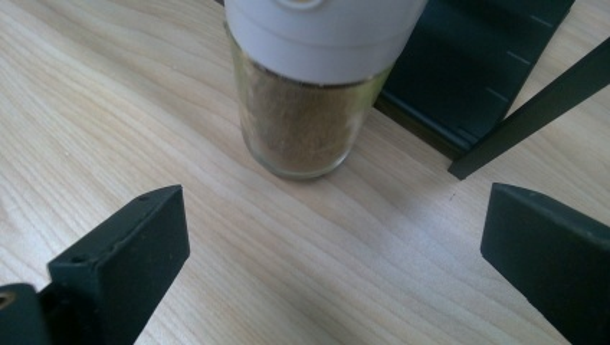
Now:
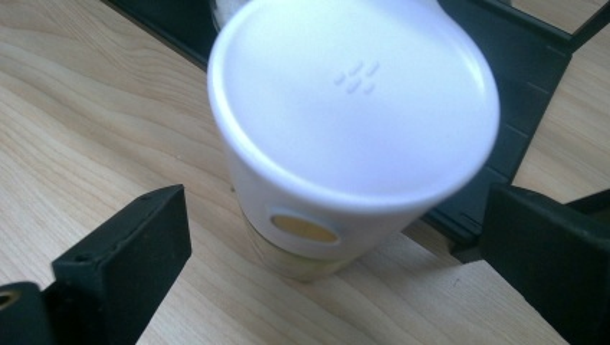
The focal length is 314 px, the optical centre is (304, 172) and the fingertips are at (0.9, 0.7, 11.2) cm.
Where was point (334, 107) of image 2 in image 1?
out of view
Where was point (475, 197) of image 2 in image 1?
[473, 113]
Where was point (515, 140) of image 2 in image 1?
[518, 65]
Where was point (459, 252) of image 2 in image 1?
[456, 168]
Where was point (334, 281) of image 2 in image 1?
[327, 187]
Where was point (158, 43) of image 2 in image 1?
out of view
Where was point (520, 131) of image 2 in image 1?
[522, 58]
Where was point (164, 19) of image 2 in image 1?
out of view
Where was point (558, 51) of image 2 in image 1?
out of view
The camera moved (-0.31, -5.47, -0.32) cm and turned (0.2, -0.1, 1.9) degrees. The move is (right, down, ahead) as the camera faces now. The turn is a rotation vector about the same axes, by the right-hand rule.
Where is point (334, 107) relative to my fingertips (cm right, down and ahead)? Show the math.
In image 1: out of view, so can't triangulate
Estimated depth ≈ 8.1 cm
Right of the camera = (x - centre x) * depth / focal length = (334 - 304) * 8.1 / 314 = 0.8 cm
Down from the camera = (y - centre y) * depth / focal length = (107 - 172) * 8.1 / 314 = -1.7 cm
From the fingertips = (right, down, depth) - fingertips = (0.8, -1.7, 8.1) - (0.9, 0.7, 11.2) = (-0.1, -2.4, -3.1) cm
Between the fingers? no
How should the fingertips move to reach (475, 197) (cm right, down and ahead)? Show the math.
In image 1: (473, 113)
Lens distortion: small
With the camera's turn undone = (473, 113) rotated by (-0.2, 0.1, -1.9) degrees = (472, 108)
Parallax in y = 108 - 197 = -89 px
Pixels from centre = 108 - 172 = -64 px
Depth = (focal length * move down - pixels from centre * move ahead) / parallax = (314 * (-5.47) - (-64) * (-0.32)) / (-89) = (-1717.58 - 20.48) / (-89) = -1738.06 / (-89) = 19.5 cm
Right of the camera = (x - centre x) * depth / focal length = (475 - 304) * 19.5 / 314 = 10.6 cm
Down from the camera = (y - centre y) * depth / focal length = (197 - 172) * 19.5 / 314 = 1.6 cm
From the fingertips = (right, down, depth) - fingertips = (10.6, 1.6, 19.5) - (0.9, 0.7, 11.2) = (9.7, 0.9, 8.3) cm
Between the fingers? no
